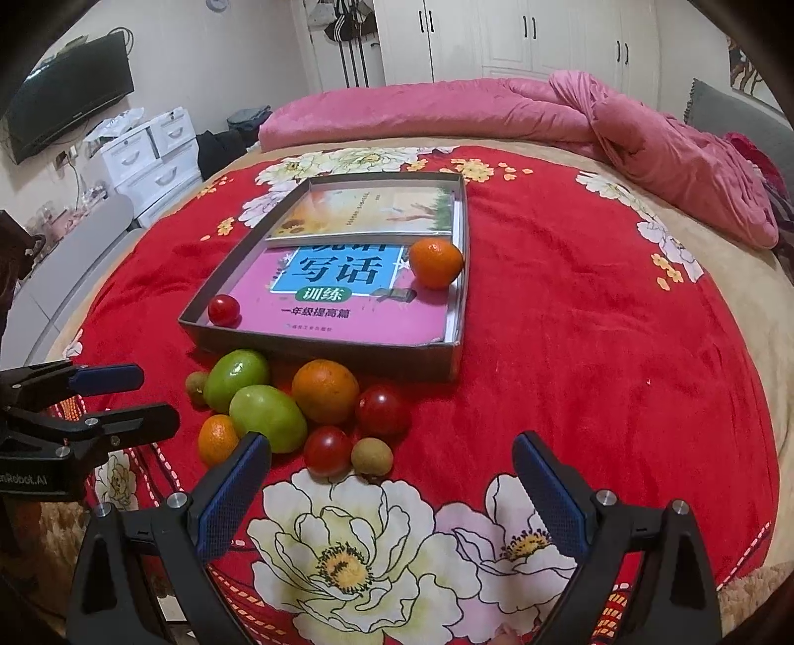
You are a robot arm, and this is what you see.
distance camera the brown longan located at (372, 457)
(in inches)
Estimated at 6.3 inches.
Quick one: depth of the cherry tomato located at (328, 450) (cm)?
The camera is 16.3 centimeters from the cherry tomato located at (328, 450).
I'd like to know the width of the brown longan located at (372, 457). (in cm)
My estimate is 2.4 centimeters.
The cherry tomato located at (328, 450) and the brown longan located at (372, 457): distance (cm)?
The distance is about 2.6 centimeters.
